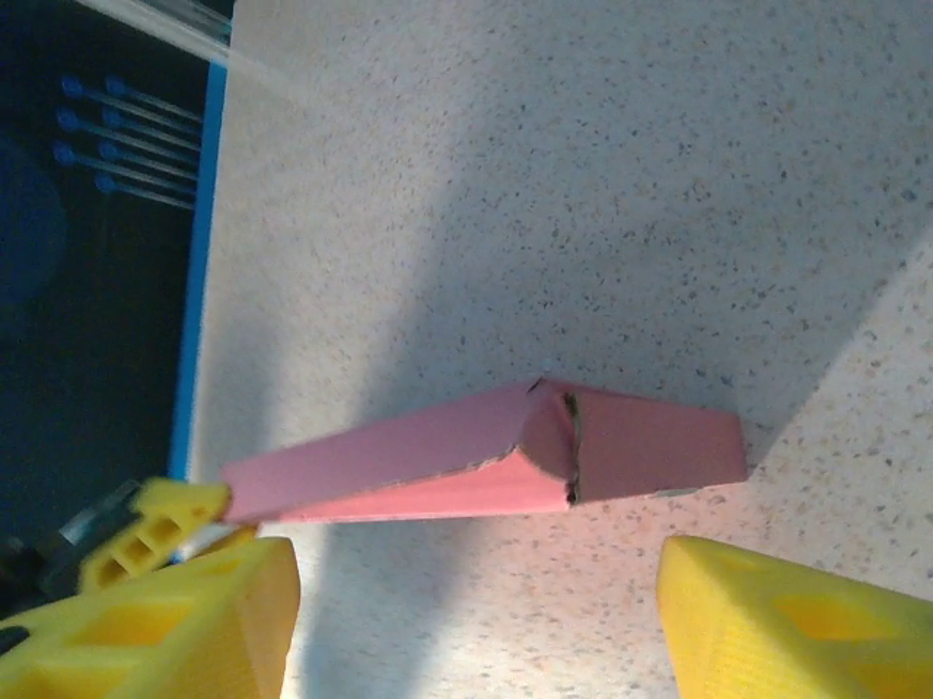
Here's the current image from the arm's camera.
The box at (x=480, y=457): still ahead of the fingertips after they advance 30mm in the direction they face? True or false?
True

